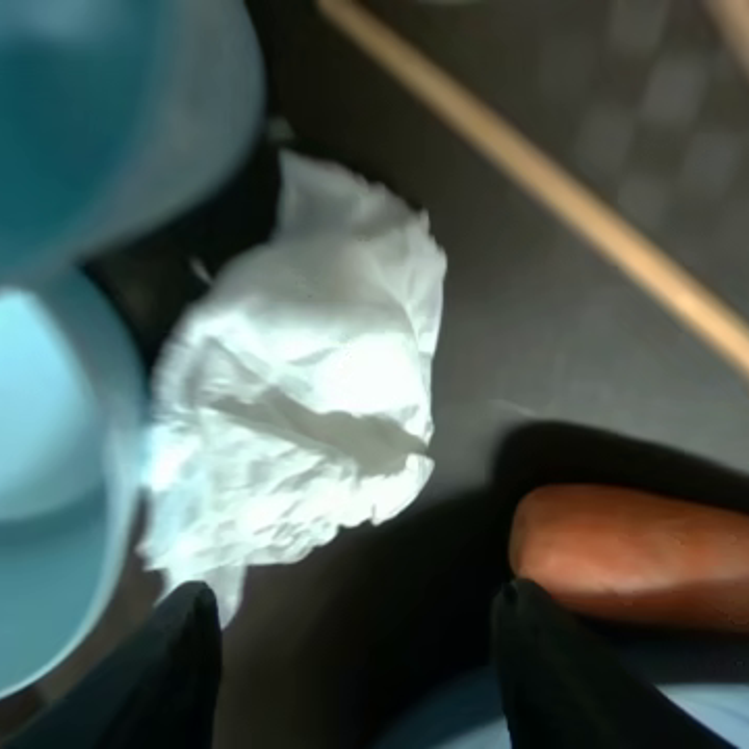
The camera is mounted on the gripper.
The tissue at (290, 433): how far in front of the fingers, along the direction the hand points (metres)? Format: JSON Answer: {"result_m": 0.037}
Is the tissue at (290, 433) higher or lower than the gripper's aim point in the wrist camera, and by what distance (metres)? Format: JSON Positive means up. Answer: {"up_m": 0.007}
is the tissue at (290, 433) left of the jaws
Format: JSON Answer: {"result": true}
